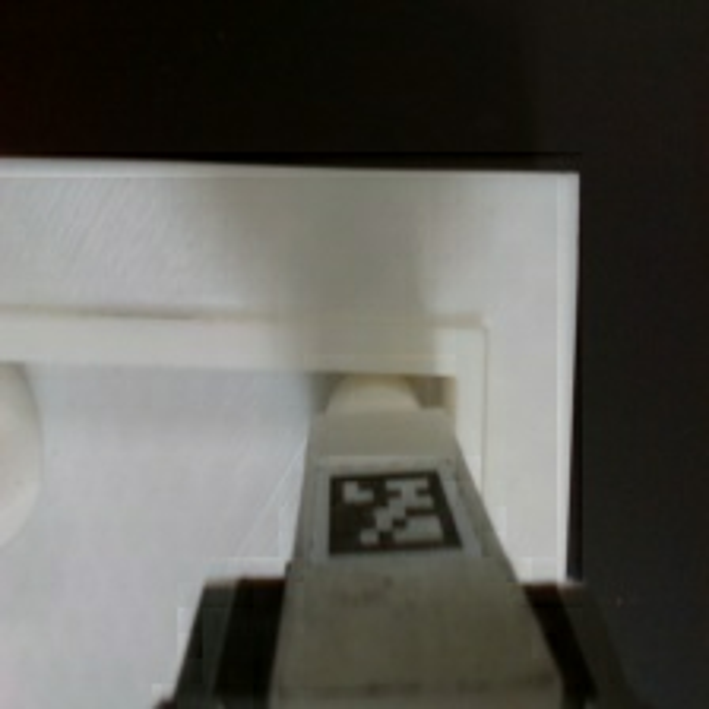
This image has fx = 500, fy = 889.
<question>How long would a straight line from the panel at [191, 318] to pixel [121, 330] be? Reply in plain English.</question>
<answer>Just about 0.017 meters.</answer>
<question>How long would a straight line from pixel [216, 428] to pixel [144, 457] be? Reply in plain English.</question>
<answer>Just about 0.022 meters.</answer>
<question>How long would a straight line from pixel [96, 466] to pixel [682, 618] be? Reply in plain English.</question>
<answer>Just about 0.178 meters.</answer>
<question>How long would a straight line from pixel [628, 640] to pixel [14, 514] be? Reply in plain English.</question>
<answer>Just about 0.181 meters.</answer>
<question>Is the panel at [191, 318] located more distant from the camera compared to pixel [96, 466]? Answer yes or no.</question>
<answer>no</answer>
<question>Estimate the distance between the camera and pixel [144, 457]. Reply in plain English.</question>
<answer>0.146 meters.</answer>
